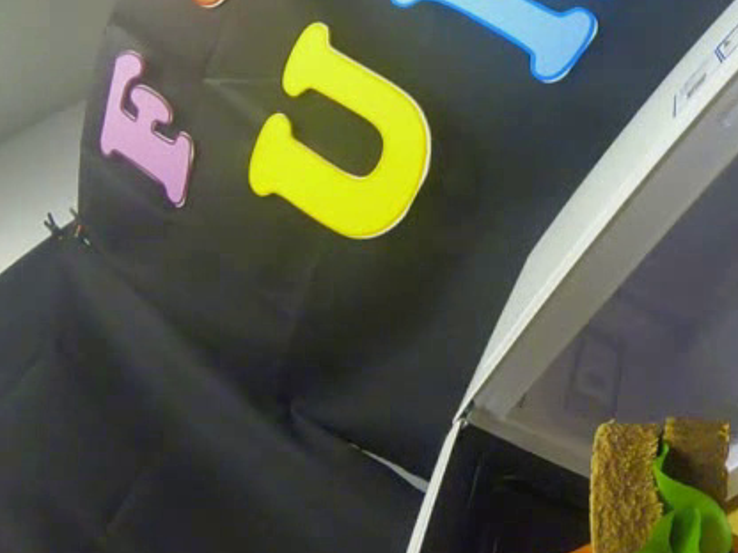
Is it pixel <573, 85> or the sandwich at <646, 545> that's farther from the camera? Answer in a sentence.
When pixel <573, 85> and the sandwich at <646, 545> are compared by camera distance, the farther is pixel <573, 85>.

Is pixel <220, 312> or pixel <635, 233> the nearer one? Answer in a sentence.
In the depth comparison of pixel <220, 312> and pixel <635, 233>, the closer one is pixel <635, 233>.

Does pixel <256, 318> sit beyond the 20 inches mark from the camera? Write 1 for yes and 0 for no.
1

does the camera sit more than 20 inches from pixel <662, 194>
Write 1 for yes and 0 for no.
0

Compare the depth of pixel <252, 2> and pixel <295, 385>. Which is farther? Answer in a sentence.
Given pixel <252, 2> and pixel <295, 385>, the farther one from the lens is pixel <295, 385>.

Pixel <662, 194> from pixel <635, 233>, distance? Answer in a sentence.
The actual distance between pixel <662, 194> and pixel <635, 233> is close to 1.0 inches.

